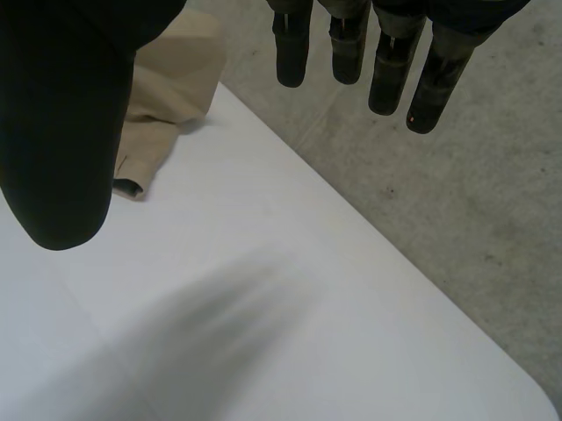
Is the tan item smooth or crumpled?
Crumpled
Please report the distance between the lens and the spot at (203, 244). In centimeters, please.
34.6
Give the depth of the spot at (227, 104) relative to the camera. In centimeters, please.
72.4
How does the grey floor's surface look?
Mottled, with small dark specks
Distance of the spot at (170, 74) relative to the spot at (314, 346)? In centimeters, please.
38.1
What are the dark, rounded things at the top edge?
They are the fingers of the robot's gripper.
